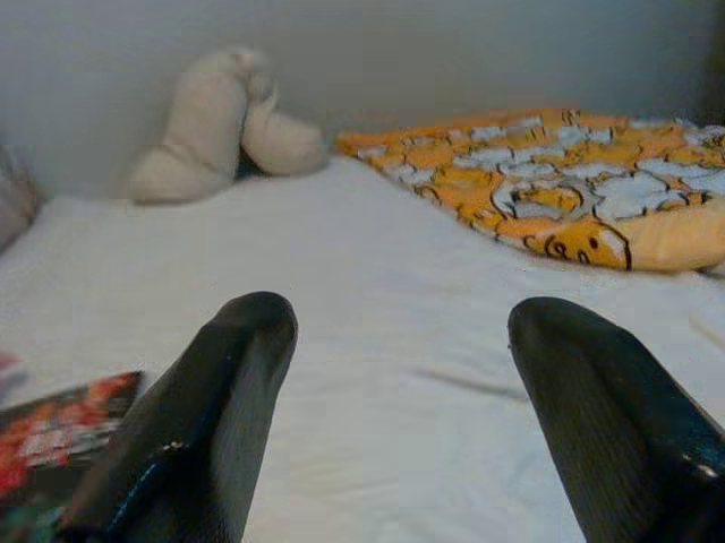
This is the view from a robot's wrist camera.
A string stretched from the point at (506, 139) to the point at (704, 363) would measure 33.6in.
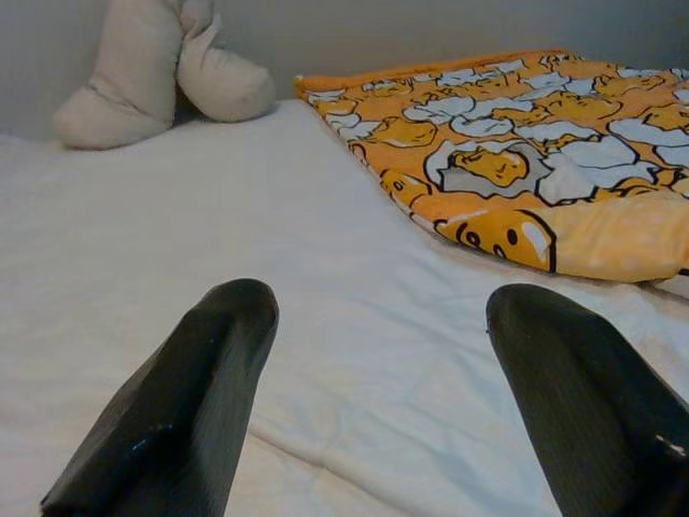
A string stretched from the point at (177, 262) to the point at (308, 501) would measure 13.0in.
